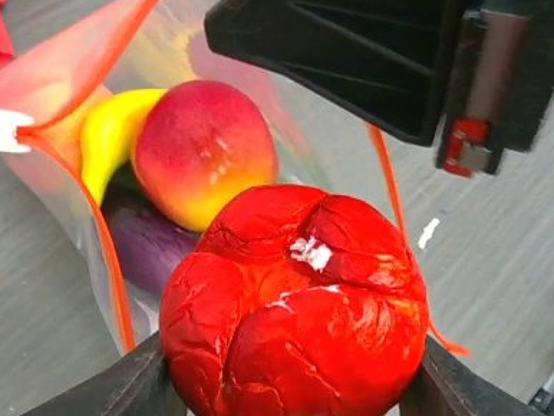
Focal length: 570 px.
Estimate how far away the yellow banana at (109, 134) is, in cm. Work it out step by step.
True span ≈ 5.9 cm
Opposite edges: (85, 183), (132, 91)
Span in the image = sqrt((132 - 85)^2 + (183 - 91)^2) = 103 px
Depth = focal length * true span / span in the image = 570 * 5.9 / 103 = 32.7 cm
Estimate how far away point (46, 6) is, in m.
0.41
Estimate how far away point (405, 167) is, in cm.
47.1
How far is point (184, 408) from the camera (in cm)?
13.7
